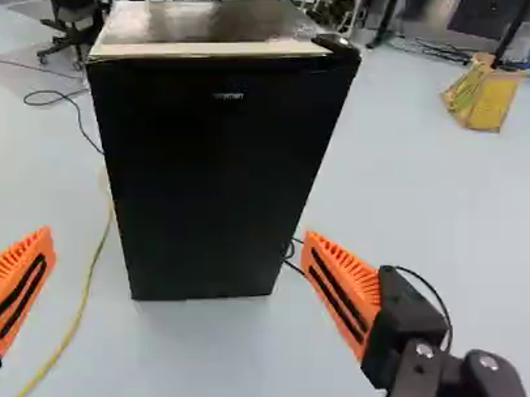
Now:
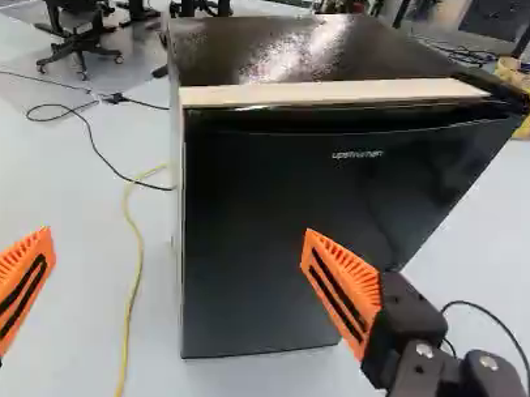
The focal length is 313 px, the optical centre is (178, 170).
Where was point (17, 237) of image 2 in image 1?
[4, 200]
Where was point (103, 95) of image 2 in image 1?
hidden
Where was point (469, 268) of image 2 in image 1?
[410, 240]
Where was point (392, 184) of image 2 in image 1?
[263, 126]
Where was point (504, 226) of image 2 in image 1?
[454, 206]
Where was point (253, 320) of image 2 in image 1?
[185, 259]
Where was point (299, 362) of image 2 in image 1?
[234, 306]
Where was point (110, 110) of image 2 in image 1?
hidden
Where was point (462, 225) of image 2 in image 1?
[412, 204]
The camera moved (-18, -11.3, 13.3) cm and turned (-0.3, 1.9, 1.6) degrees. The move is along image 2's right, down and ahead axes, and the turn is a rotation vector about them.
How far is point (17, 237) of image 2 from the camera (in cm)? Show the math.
In image 1: (4, 200)
Lens distortion: small
Corrected for the turn = (4, 200) rotated by (0.3, -1.9, -1.6) degrees = (-9, 204)
Shift in y = 204 - 237 = -33 px
Pixels from centre = 204 - 170 = 34 px
Depth = (focal length * move down - pixels from centre * move ahead) / shift = (313 * (-11.3) - 34 * 13.3) / (-33) = (-3536.9 - 452.2) / (-33) = -3989.1 / (-33) = 120.9 cm
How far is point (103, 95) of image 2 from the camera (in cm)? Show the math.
In image 1: hidden, so can't triangulate
Depth by eye ≈ 207.6 cm
